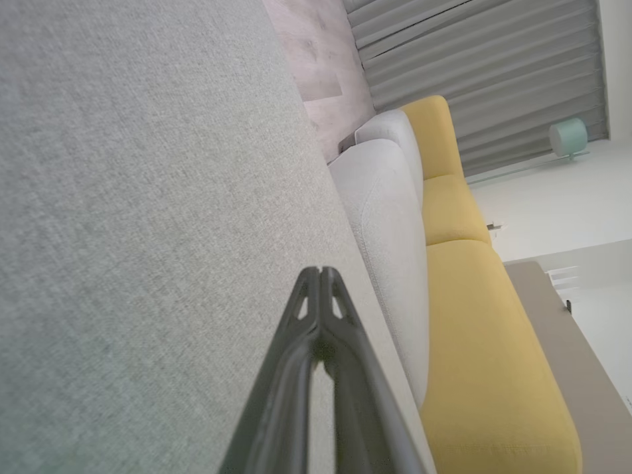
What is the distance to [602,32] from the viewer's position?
2.693 meters

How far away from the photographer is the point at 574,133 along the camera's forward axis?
2645mm

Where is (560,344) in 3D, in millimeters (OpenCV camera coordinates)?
(964, 422, 1225)

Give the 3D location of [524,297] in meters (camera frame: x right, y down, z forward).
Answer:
(1.015, 0.292, 1.539)

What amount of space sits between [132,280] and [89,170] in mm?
45

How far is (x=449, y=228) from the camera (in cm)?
175.3

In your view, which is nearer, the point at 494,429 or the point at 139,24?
the point at 139,24

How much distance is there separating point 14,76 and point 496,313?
4.073 feet

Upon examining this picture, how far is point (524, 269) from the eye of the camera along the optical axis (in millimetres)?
1746

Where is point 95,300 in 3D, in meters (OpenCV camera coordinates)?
(-0.078, 0.023, 0.113)

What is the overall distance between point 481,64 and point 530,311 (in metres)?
2.615

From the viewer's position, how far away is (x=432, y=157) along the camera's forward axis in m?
2.661

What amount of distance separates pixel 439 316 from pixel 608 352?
0.932 meters

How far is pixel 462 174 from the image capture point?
107.53 inches

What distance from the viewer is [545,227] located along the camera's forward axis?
2.004 m

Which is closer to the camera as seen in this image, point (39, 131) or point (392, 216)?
point (39, 131)

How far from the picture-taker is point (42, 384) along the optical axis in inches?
3.70

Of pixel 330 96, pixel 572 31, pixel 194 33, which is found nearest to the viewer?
pixel 194 33

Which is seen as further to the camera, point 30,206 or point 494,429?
point 494,429

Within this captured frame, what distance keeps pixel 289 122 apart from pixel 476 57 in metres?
3.506

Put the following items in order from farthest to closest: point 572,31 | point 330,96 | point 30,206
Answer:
point 572,31 > point 330,96 > point 30,206

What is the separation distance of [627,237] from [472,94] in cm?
209.5

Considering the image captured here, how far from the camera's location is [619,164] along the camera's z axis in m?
2.461
